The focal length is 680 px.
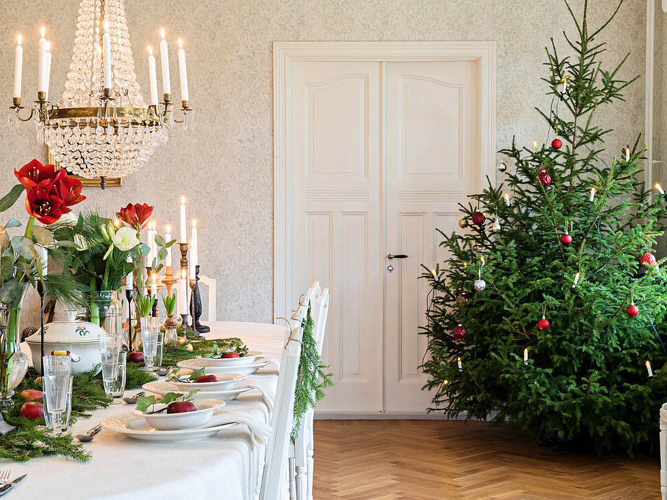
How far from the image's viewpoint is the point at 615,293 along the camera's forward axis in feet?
11.5

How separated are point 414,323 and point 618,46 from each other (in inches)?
85.7

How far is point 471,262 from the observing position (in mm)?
3655

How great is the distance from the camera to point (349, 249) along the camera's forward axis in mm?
4487

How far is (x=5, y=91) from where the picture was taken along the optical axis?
14.4ft

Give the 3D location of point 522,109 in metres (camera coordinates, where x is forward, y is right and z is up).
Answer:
(4.34, 1.21, 0.90)

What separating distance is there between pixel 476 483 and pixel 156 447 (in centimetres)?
228

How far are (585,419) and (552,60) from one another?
1932mm

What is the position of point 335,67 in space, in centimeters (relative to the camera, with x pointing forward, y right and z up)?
(446, 1, 119)

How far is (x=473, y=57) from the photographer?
4358 mm

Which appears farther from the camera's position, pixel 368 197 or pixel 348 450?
pixel 368 197

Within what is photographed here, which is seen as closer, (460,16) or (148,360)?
(148,360)

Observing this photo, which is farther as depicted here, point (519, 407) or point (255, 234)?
point (255, 234)

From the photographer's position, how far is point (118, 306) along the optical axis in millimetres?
2118

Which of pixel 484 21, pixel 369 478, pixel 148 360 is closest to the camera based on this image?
pixel 148 360

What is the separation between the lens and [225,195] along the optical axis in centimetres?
442

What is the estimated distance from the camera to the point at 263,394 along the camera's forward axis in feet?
5.81

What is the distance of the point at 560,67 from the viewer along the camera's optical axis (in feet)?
12.3

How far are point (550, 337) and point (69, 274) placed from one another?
2.35 meters

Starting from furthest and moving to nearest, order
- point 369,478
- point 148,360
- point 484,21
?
point 484,21 > point 369,478 > point 148,360

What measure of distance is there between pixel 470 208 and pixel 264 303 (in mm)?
1447

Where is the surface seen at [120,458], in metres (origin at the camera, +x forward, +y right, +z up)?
(1.26, -0.39, -0.38)

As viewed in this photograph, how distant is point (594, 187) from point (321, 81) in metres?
1.88
